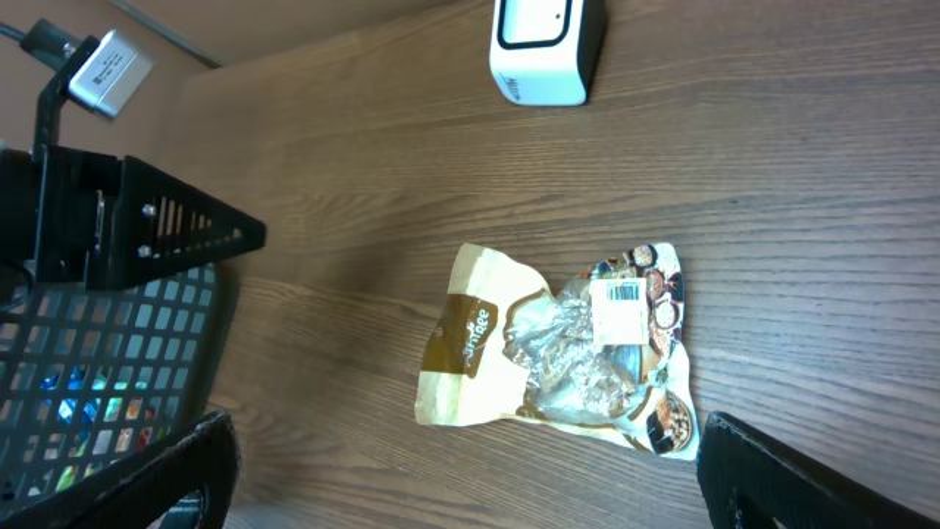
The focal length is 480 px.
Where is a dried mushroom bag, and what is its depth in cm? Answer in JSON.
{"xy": [569, 360], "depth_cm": 37.0}
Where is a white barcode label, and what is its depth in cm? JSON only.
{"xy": [619, 294], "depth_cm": 36.1}
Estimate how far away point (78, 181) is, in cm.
23.0
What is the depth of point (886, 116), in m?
0.328
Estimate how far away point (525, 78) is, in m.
0.445
